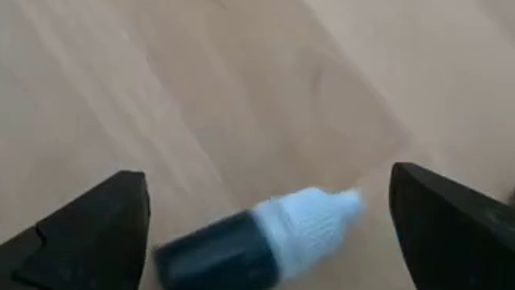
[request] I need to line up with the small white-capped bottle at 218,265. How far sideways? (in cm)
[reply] left 1.2
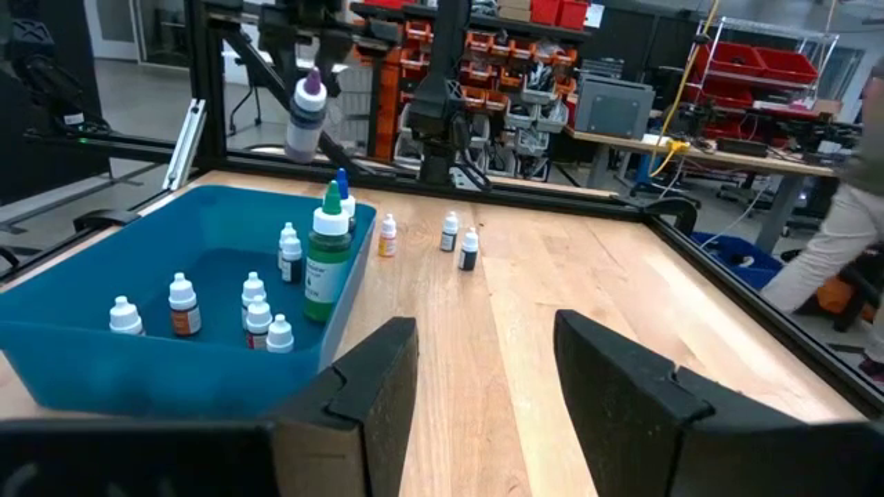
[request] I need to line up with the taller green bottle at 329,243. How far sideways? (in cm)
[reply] left 10.1
